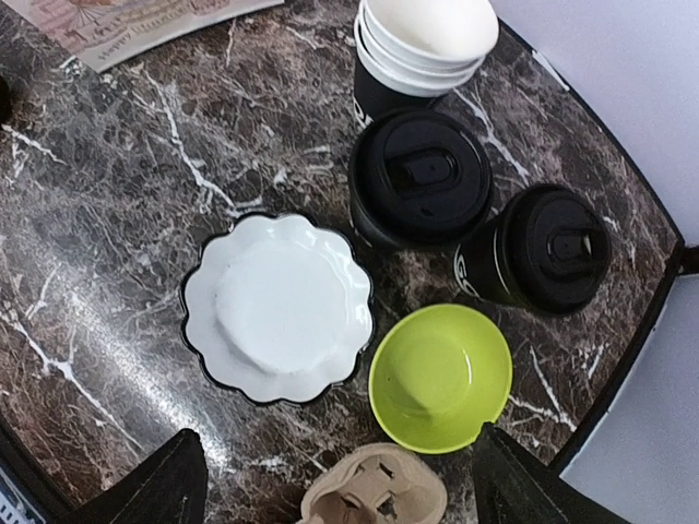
1. Camera distance of the spot at pixel 69,342? No need to be exact. Say it as you would aloud.
Twenty-eight centimetres.
2. What's the camera depth reading for the marble bench at 99,218? No need to be exact. Say it as you would aloud.
Twenty-nine centimetres.
